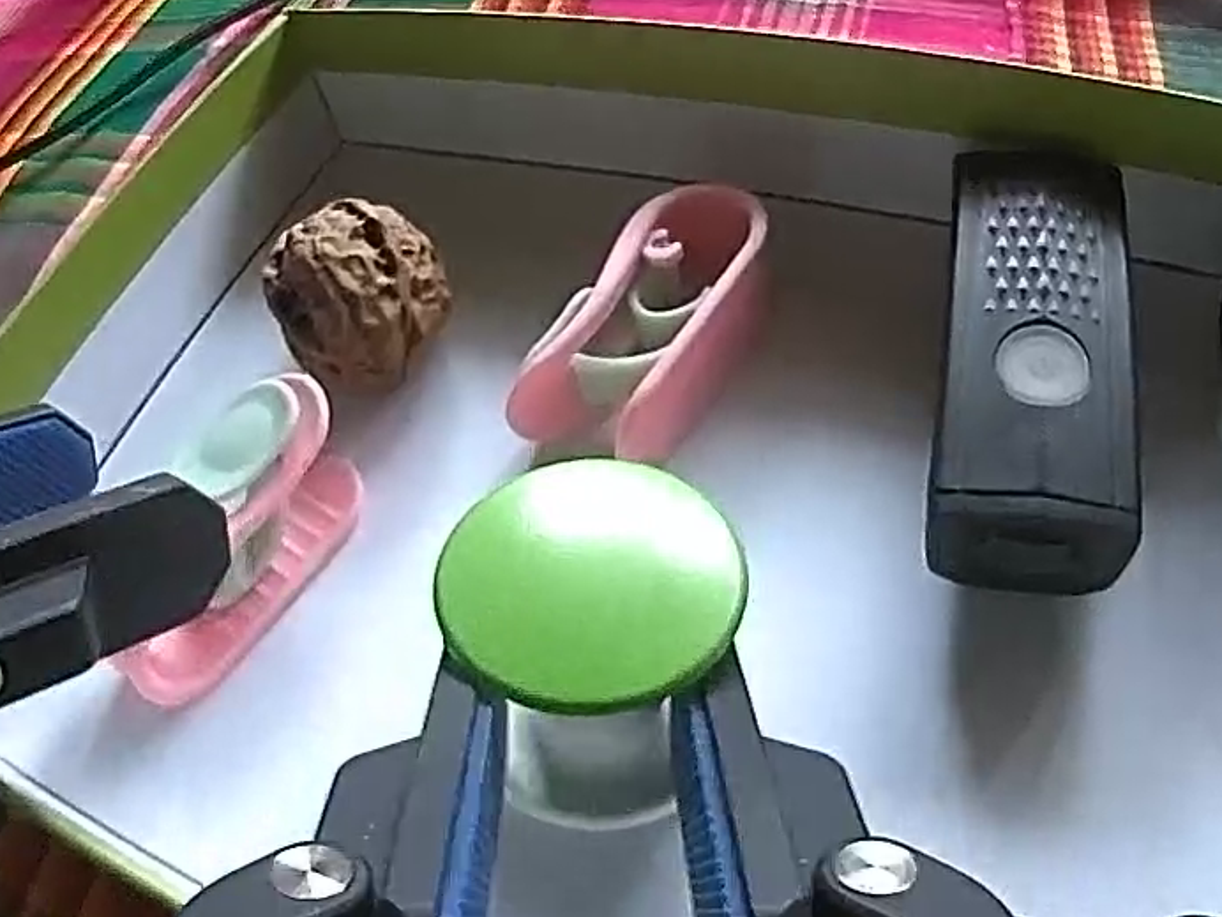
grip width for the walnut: 28 millimeters
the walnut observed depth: 162 millimeters
